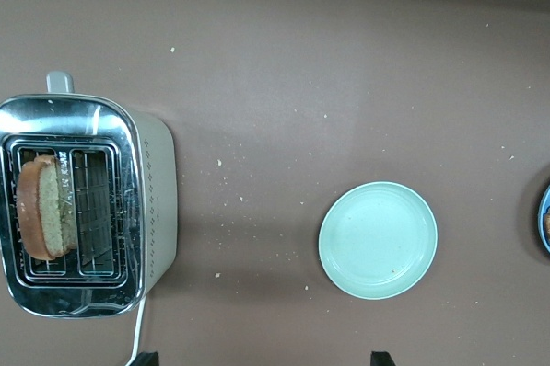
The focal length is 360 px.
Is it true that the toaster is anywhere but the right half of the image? yes
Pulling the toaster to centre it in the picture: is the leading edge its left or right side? right
